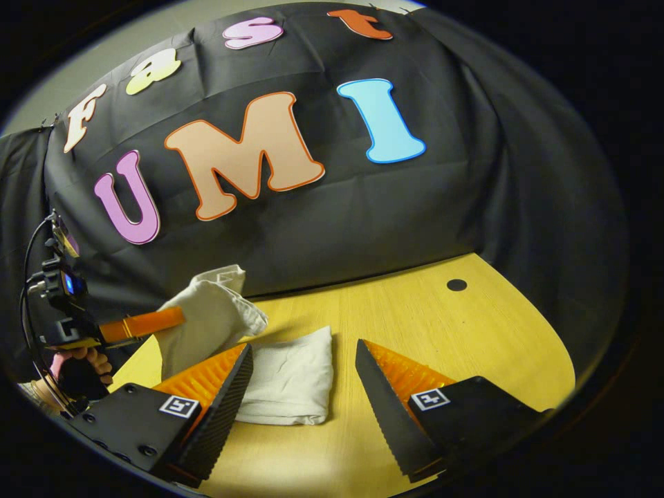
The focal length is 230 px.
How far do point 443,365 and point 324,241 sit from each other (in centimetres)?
48.2

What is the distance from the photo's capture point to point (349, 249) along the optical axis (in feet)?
2.169

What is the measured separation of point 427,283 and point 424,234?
0.550ft

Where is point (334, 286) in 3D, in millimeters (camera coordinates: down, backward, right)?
(139, -737, 10)

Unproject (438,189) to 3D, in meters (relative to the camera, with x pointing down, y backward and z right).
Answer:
(-0.195, -0.580, 0.316)

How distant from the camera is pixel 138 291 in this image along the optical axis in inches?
24.78

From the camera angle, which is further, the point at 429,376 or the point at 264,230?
the point at 264,230

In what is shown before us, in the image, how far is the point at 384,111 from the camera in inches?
19.25

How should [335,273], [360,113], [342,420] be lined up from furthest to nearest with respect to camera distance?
1. [335,273]
2. [360,113]
3. [342,420]

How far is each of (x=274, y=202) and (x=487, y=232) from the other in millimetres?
691

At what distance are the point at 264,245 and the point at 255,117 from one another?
432 millimetres

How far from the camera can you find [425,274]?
65.8 cm

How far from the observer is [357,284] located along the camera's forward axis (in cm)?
71.0

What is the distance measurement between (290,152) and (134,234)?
0.606 metres

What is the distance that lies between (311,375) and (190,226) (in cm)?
58.2

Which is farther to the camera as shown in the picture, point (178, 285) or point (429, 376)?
point (178, 285)

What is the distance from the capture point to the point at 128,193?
0.489 metres

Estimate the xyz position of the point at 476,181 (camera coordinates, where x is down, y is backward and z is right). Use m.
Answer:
(-0.232, -0.555, 0.455)

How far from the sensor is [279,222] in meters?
0.622

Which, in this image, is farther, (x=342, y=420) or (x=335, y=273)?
(x=335, y=273)

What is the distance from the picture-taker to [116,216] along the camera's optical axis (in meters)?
0.499

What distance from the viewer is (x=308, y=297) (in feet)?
2.310

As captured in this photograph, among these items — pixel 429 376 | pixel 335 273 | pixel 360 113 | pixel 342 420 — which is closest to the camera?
pixel 429 376
